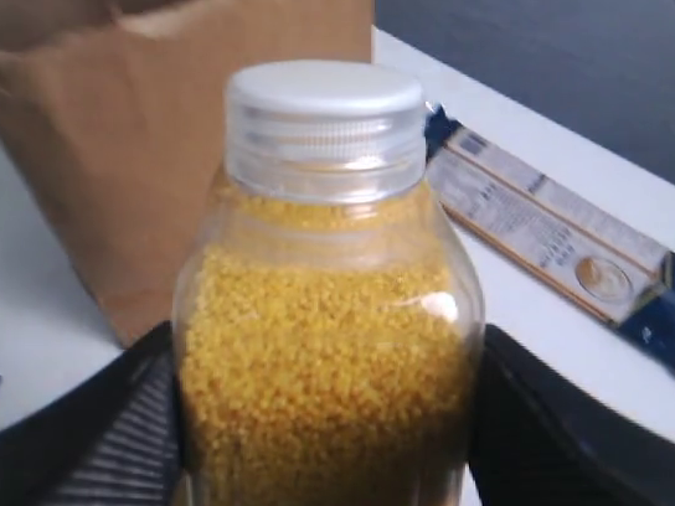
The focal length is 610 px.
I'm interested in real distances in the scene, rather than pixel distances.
[INFO] Distance (the point at (137,497), the point at (586,428)): 6.2 cm.
[INFO] distance camera to the bottle at (326,324): 9.5 cm.
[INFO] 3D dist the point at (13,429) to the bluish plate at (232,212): Not in view.
